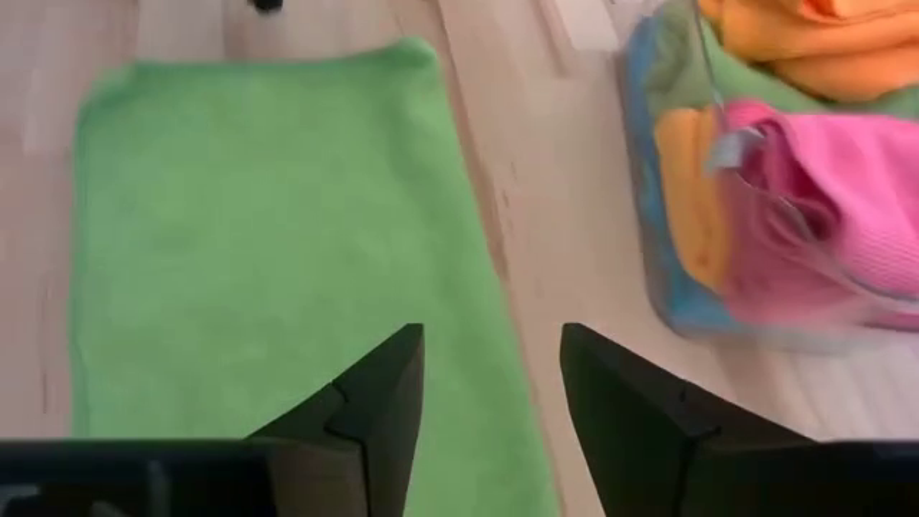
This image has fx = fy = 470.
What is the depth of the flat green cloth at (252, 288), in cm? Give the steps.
Actual size ≈ 19.7 cm
Edge pixels: (71, 298), (495, 277)
Apparent size = √((495 - 71)² + (298 - 277)²) = 425 px
Depth = focal length × actual size / apparent size = 470 × 19.7 / 425 = 21.8 cm
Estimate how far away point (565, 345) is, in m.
0.104
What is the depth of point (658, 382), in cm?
7.5
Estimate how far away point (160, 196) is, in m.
0.229
